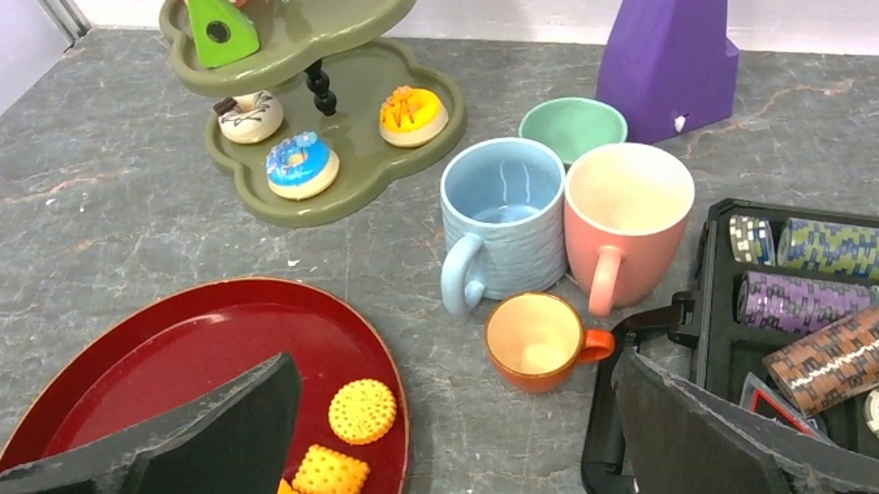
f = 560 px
Operator: If the photo were rotated 90 degrees clockwise, which would be further right: the orange cup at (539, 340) or the pink mug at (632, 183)?
A) the orange cup
B) the pink mug
Robot: B) the pink mug
Operator: The pink mug would fall on which page of a book spread, left or right, if the image is printed mirrored?
A) right
B) left
Robot: B) left
Operator: Placing a thin print of this photo face up on a lightbox and looking down, which side would the pink mug appear on: left or right?
A) right
B) left
Robot: A) right
